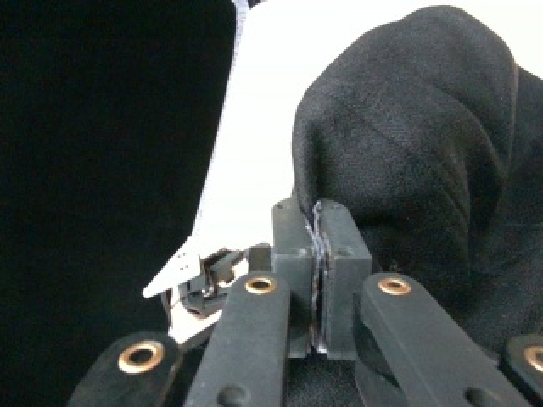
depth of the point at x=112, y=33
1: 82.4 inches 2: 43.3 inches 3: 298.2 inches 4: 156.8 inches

2

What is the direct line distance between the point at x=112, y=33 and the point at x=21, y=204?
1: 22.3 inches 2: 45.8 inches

1

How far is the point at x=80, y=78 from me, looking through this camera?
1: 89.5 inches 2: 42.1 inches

2

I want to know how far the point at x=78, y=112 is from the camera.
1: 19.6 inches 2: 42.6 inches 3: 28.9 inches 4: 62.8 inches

2

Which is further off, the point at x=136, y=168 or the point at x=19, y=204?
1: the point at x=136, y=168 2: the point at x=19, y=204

1

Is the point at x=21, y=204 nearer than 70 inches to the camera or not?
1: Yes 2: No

1

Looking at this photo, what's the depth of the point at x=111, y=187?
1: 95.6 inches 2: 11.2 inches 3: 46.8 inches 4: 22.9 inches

3

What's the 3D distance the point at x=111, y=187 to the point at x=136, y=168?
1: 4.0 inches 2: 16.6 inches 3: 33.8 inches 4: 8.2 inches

1

